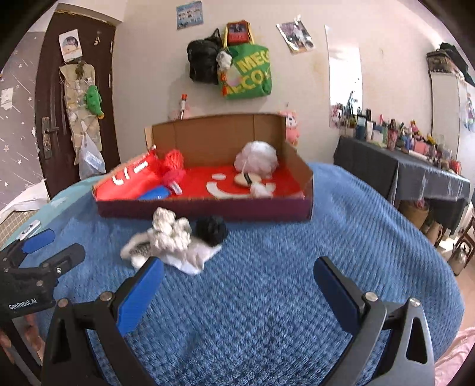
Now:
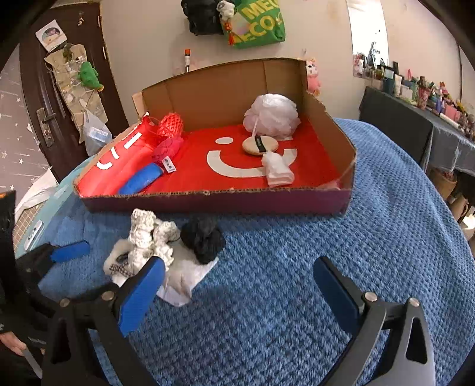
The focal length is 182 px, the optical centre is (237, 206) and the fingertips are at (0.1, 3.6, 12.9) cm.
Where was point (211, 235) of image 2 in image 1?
[219, 225]
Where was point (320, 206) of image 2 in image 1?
[292, 212]
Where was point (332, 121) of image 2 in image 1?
[301, 159]
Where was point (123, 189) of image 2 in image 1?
[141, 198]
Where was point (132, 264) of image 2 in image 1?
[160, 242]
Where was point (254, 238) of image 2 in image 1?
[247, 233]
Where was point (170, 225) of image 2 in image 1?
[186, 221]
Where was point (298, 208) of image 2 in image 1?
[276, 214]
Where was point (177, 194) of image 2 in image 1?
[195, 199]
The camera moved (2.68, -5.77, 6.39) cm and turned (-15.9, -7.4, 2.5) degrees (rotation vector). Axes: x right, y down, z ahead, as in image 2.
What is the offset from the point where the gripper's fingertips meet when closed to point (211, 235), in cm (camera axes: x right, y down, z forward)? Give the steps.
Same point in image 1: (219, 225)
Lens distortion: small
Without the rotation = (219, 225) rotated by (15.9, 7.4, -2.5) degrees = (242, 174)
Parallax in y = 174 - 235 = -61 px
Pixels from centre = 174 - 206 = -32 px
Depth = (focal length * move down - pixels from centre * move ahead) / parallax = (182 * (-5.77) - (-32) * 6.39) / (-61) = (-1050.14 - (-204.48)) / (-61) = -845.66 / (-61) = 13.9 cm
Right of the camera = (x - centre x) * depth / focal length = (211 - 237) * 13.9 / 182 = -2.0 cm
Down from the camera = (y - centre y) * depth / focal length = (235 - 206) * 13.9 / 182 = 2.2 cm
From the fingertips = (right, down, depth) - fingertips = (-2.0, 2.2, 13.9) - (0.1, 3.6, 12.9) = (-2.1, -1.4, 1.0) cm
Between the fingers? maybe
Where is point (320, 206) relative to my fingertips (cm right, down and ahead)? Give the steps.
Same point in image 1: (292, 212)
Lens distortion: small
Without the rotation = (292, 212) rotated by (15.9, 7.4, -2.5) degrees = (320, 156)
Parallax in y = 156 - 206 = -50 px
Pixels from centre = 156 - 206 = -50 px
Depth = (focal length * move down - pixels from centre * move ahead) / parallax = (182 * (-5.77) - (-50) * 6.39) / (-50) = (-1050.14 - (-319.5)) / (-50) = -730.64 / (-50) = 14.6 cm
Right of the camera: about 7.2 cm
Down from the camera: about 0.0 cm
From the fingertips = (right, down, depth) - fingertips = (7.2, 0.0, 14.6) - (0.1, 3.6, 12.9) = (7.1, -3.6, 1.7) cm
Between the fingers? no
